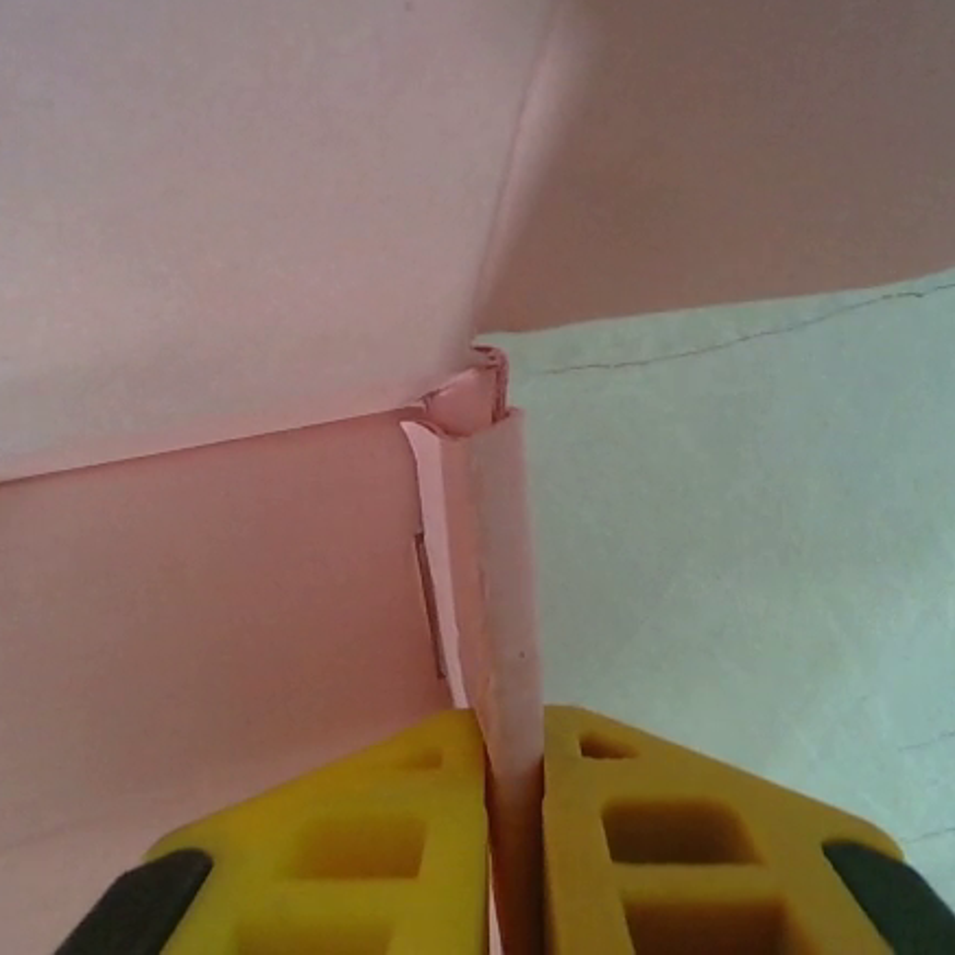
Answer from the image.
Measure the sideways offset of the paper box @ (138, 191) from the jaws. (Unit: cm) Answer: 4.5 centimeters left.
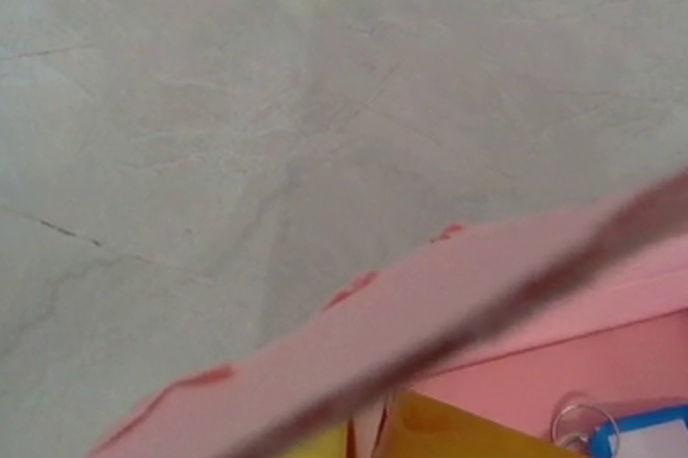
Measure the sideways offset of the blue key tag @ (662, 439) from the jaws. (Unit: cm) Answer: 9.2 centimeters right.
